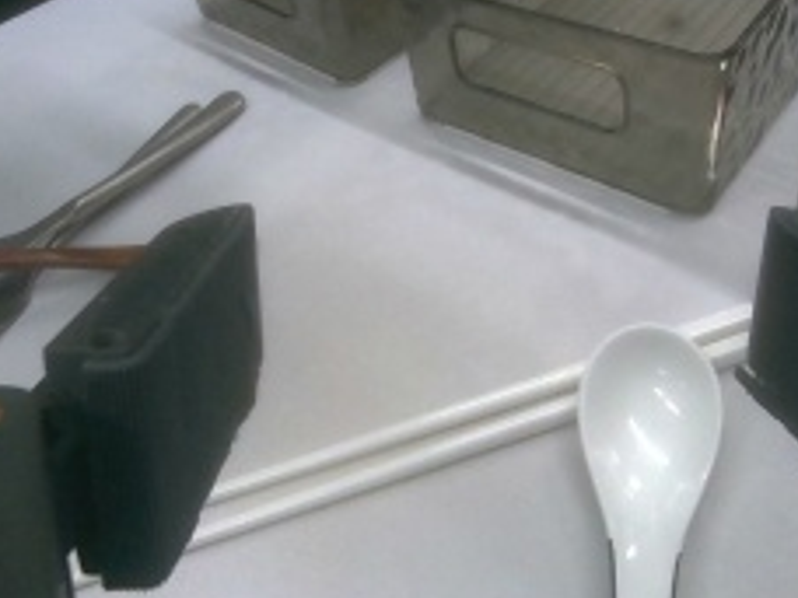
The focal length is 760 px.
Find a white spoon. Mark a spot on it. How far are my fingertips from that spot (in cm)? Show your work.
Where the fingertips would meet: pixel (496, 244), depth ~ 11.2 cm
White spoon: pixel (652, 386), depth ~ 23.7 cm
Ahead = object depth - fingertip depth = 23.7 - 11.2 = 12.5 cm
Right of the fingertips ~ 5.9 cm
Down from the fingertips ~ 5.2 cm
Straight-line distance = sqrt(ahead**2 + right**2 + down**2) = sqrt(12.5**2 + 5.9**2 + 5.2**2) = 14.8 cm
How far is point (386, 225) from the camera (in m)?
0.327
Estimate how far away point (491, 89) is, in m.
0.328
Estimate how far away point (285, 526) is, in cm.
23.5
